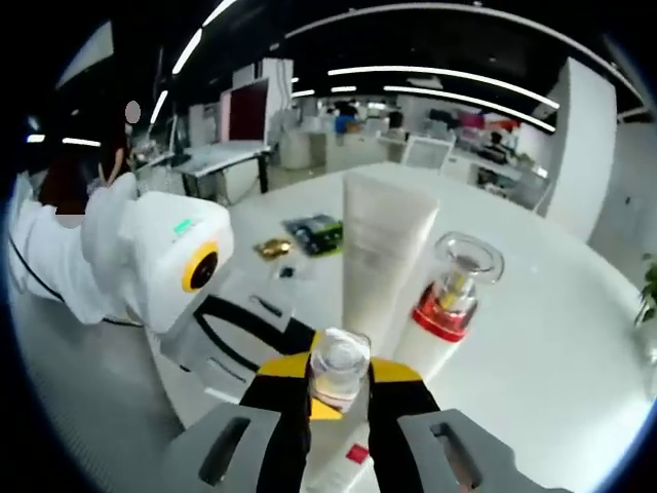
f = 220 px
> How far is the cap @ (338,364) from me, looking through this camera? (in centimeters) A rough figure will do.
10 cm
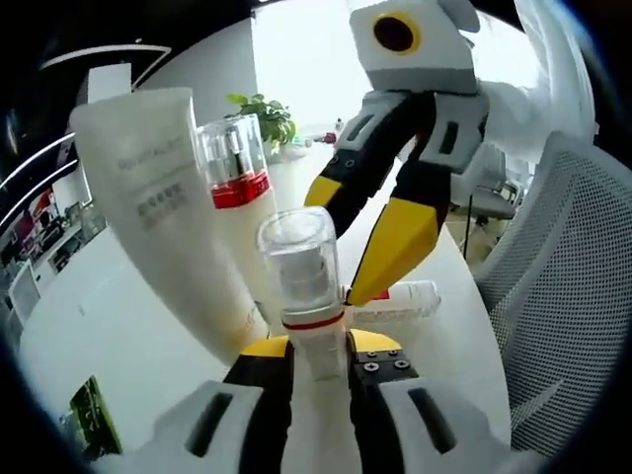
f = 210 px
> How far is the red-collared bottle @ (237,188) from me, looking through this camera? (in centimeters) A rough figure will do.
11 cm
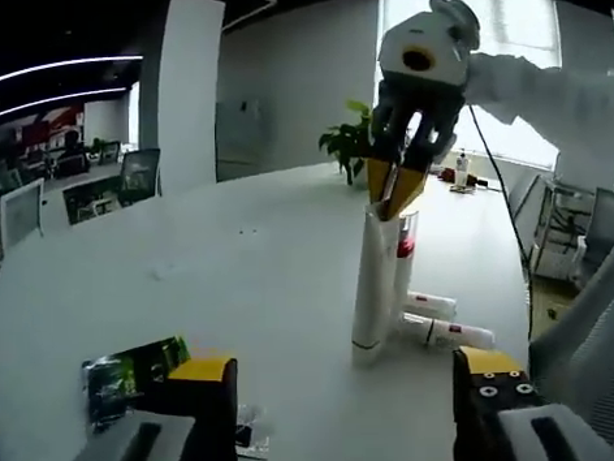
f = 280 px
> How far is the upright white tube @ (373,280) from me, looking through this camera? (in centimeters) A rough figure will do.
23 cm
